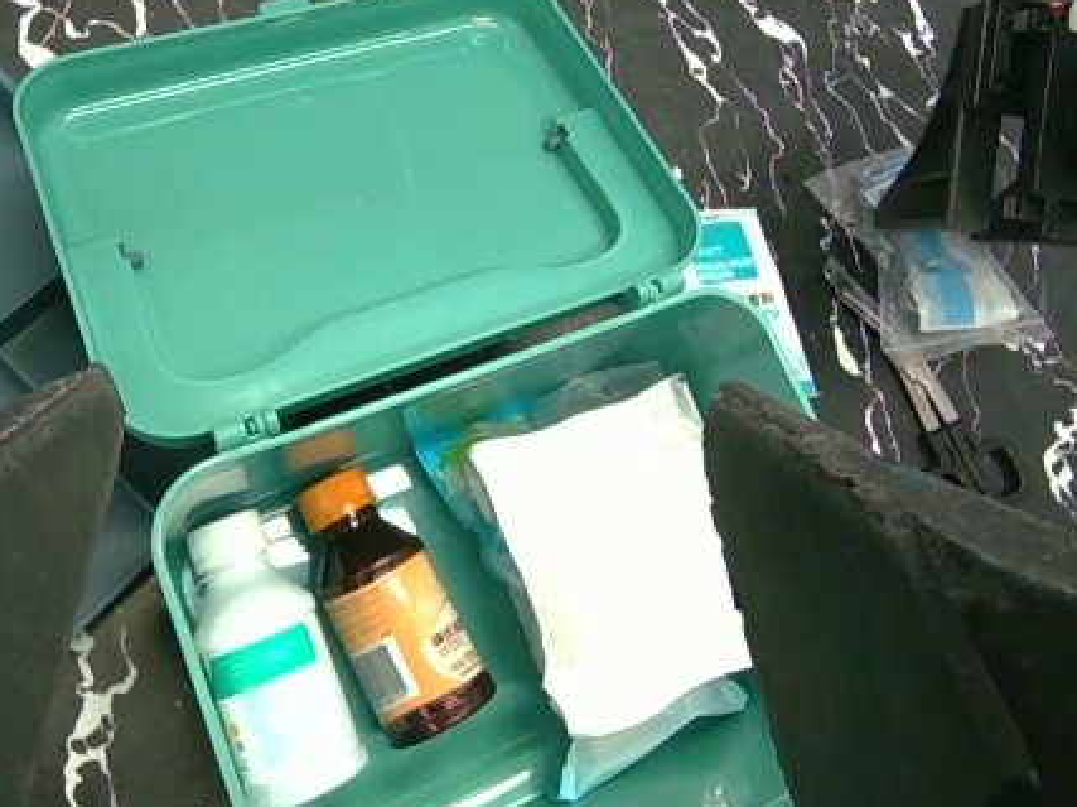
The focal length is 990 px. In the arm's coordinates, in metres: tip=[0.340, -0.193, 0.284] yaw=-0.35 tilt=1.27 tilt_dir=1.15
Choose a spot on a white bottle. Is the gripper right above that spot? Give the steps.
White bottle: at (261, 636)
Where the gripper would land: (260, 565)
Gap right in the image ≈ 0.002 m
Gap up in the image ≈ -0.025 m
Image right, in the arm's axes = (cos(yaw), sin(yaw)) = (cos(-0.35), sin(-0.35)) = (0.939, -0.343)
Image up, in the arm's axes = (-sin(yaw), cos(yaw)) = (0.343, 0.939)
Move = gap right × image right + gap up × image up = 0.002 × (0.939, -0.343) + (-0.025) × (0.343, 0.939) = (-0.007, -0.024) m
New position = tip + move = (0.340, -0.193) + (-0.007, -0.024) = (0.333, -0.217) m
Length of the move = √((-0.007)² + (-0.024)²) = 0.025 m
Lined up (within 0.02 m)? 0.025 ≥ 0.02, so no
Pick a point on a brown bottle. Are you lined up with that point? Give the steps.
Brown bottle: at (394, 616)
Where the gripper would land: (260, 565)
Gap right in the image ≈ 0.048 m
Gap up in the image ≈ -0.017 m
Image right, in the arm's axes = (cos(yaw), sin(yaw)) = (cos(-0.35), sin(-0.35)) = (0.939, -0.343)
Image up, in the arm's axes = (-sin(yaw), cos(yaw)) = (0.343, 0.939)
Move = gap right × image right + gap up × image up = 0.048 × (0.939, -0.343) + (-0.017) × (0.343, 0.939) = (0.039, -0.032) m
New position = tip + move = (0.340, -0.193) + (0.039, -0.032) = (0.379, -0.225) m
Length of the move = √(0.039² + (-0.032)²) = 0.050 m
Lined up (within 0.02 m)? 0.050 ≥ 0.02, so no
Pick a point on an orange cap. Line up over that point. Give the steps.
Orange cap: at (339, 495)
Where the gripper would land: (260, 565)
Gap right in the image ≈ 0.027 m
Gap up in the image ≈ 0.027 m
Image right, in the arm's axes = (cos(yaw), sin(yaw)) = (cos(-0.35), sin(-0.35)) = (0.939, -0.343)
Image up, in the arm's axes = (-sin(yaw), cos(yaw)) = (0.343, 0.939)
Move = gap right × image right + gap up × image up = 0.027 × (0.939, -0.343) + 0.027 × (0.343, 0.939) = (0.035, 0.016) m
New position = tip + move = (0.340, -0.193) + (0.035, 0.016) = (0.375, -0.177) m
Length of the move = √(0.035² + 0.016²) = 0.038 m
Lined up to begin with (within 0.02 m)? 0.038 ≥ 0.02, so no
